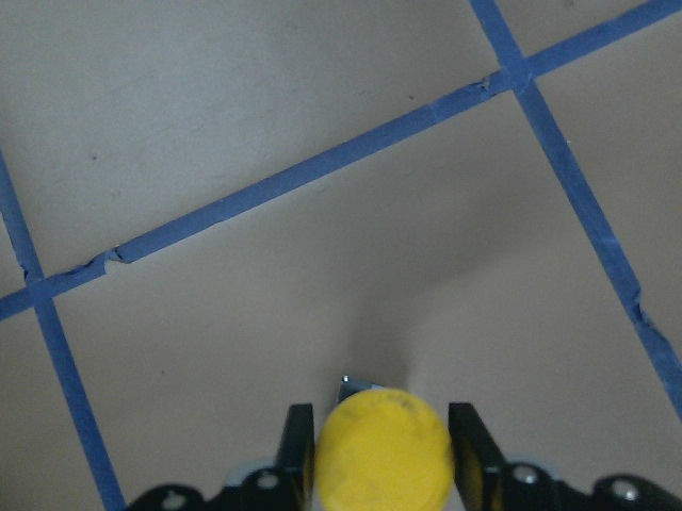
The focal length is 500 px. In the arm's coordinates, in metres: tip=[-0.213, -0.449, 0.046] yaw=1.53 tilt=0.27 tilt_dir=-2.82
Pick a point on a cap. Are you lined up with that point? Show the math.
Cap: pixel (383, 451)
Where the gripper would land: (379, 433)
Gap right in the image ≈ 0.001 m
Gap up in the image ≈ -0.004 m
Image right, in the arm's axes = (cos(yaw), sin(yaw)) = (cos(1.53), sin(1.53)) = (0.041, 0.999)
Image up, in the arm's axes = (-sin(yaw), cos(yaw)) = (-0.999, 0.041)
Move = gap right × image right + gap up × image up = 0.001 × (0.041, 0.999) + (-0.004) × (-0.999, 0.041) = (0.004, 0.001) m
Target = tip + move = (-0.213, -0.449) + (0.004, 0.001) = (-0.209, -0.448) m
Length of the move = √(0.004² + 0.001²) = 0.004 m
Lined up (within 0.02 m)? 0.004 < 0.02, so yes
